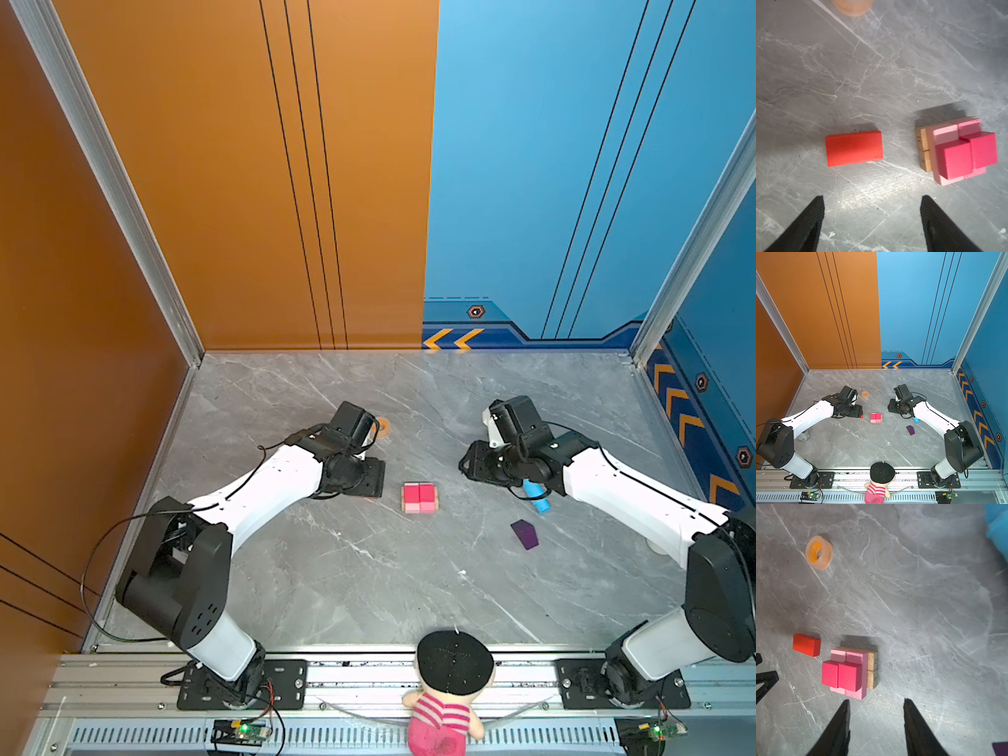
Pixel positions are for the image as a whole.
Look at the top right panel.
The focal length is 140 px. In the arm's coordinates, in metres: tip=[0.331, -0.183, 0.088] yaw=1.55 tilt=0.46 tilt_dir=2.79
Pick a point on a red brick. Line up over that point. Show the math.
Red brick: pixel (854, 148)
Where the gripper would land: (861, 166)
Gap right in the picture ≈ -0.009 m
Gap up in the picture ≈ 0.025 m
Picture right, in the arm's axes = (cos(yaw), sin(yaw)) = (cos(1.55), sin(1.55)) = (0.021, 1.000)
Picture up, in the arm's axes = (-sin(yaw), cos(yaw)) = (-1.000, 0.021)
Move = gap right * picture right + gap up * picture up = -0.009 * (0.021, 1.000) + 0.025 * (-1.000, 0.021) = (-0.025, -0.008) m
Target = tip + move = (0.331, -0.183) + (-0.025, -0.008) = (0.306, -0.191) m
Distance to move = sqrt((-0.025)^2 + (-0.008)^2) = 0.026 m
Lined up already (within 0.02 m)? 0.026 >= 0.02, so no
